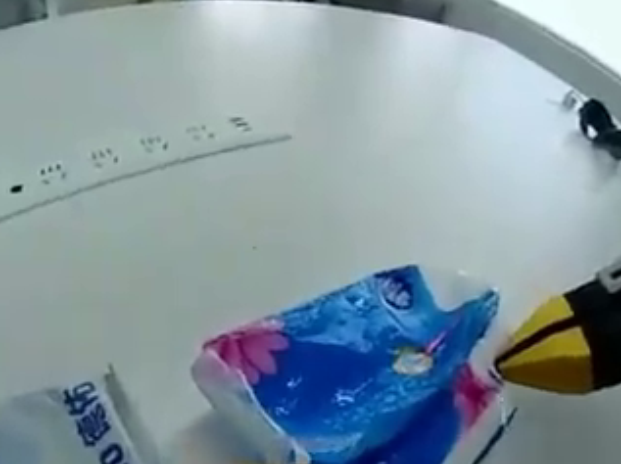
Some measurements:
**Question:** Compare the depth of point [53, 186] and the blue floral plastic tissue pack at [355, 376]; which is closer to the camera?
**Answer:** the blue floral plastic tissue pack at [355, 376]

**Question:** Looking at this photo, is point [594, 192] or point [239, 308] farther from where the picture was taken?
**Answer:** point [594, 192]

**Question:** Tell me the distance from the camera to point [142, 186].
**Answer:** 270 millimetres

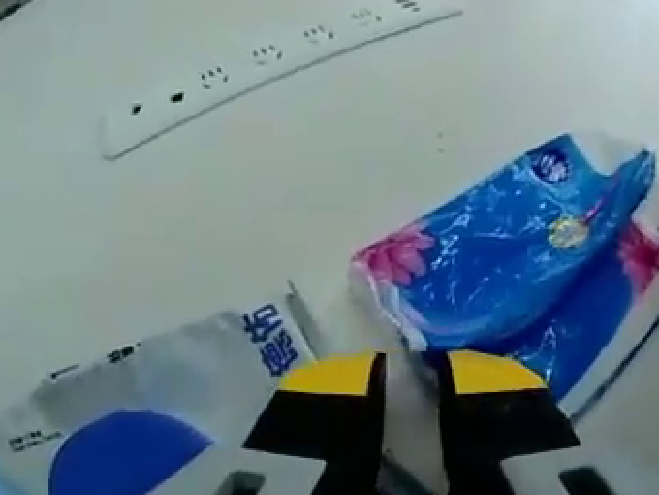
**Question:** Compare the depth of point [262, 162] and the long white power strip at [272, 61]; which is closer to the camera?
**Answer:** point [262, 162]

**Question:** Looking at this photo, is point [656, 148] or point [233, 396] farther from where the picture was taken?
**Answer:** point [656, 148]

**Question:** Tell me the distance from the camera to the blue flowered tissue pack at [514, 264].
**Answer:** 149 millimetres

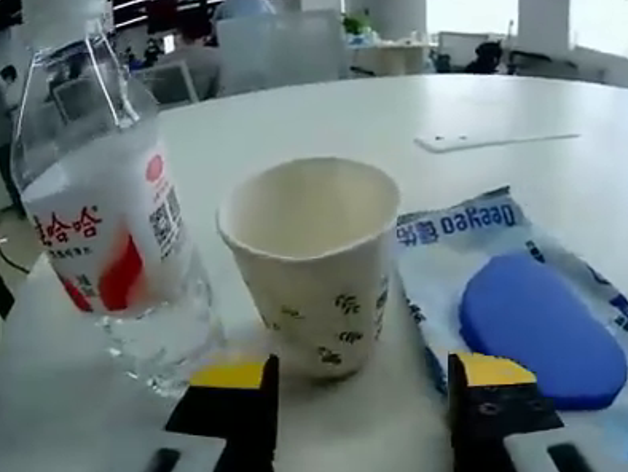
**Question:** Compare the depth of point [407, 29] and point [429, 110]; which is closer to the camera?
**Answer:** point [429, 110]

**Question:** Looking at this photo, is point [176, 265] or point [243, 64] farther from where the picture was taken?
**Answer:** point [243, 64]

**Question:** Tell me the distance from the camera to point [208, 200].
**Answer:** 313 millimetres

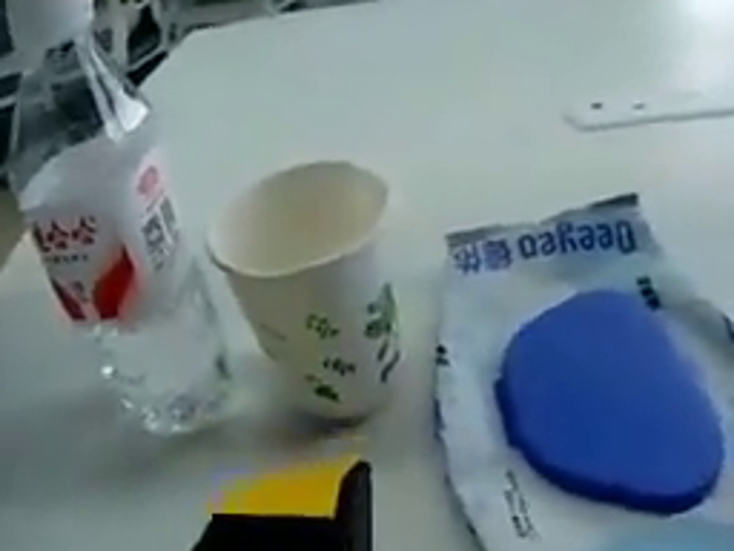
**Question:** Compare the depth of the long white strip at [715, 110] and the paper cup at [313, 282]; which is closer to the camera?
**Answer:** the paper cup

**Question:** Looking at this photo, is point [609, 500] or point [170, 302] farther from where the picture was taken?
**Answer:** point [170, 302]

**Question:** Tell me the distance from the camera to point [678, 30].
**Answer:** 619 millimetres

